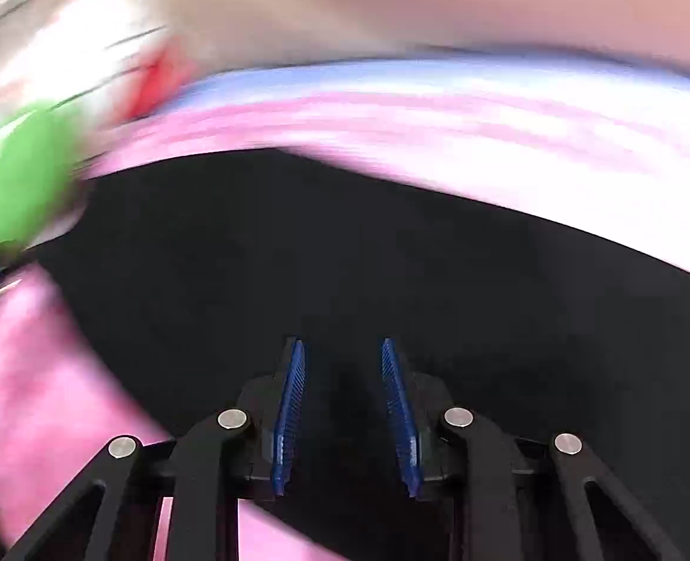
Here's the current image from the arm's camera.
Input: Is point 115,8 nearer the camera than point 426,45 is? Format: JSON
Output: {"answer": false}
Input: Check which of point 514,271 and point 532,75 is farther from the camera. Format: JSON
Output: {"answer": "point 532,75"}
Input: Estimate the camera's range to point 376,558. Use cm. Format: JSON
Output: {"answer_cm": 11.7}
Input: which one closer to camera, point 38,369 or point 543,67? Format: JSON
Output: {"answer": "point 38,369"}
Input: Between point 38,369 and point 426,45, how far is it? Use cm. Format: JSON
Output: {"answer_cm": 56.0}
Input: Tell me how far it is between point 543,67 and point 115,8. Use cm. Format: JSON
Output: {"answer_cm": 74.3}
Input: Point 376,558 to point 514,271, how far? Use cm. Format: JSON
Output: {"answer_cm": 15.2}
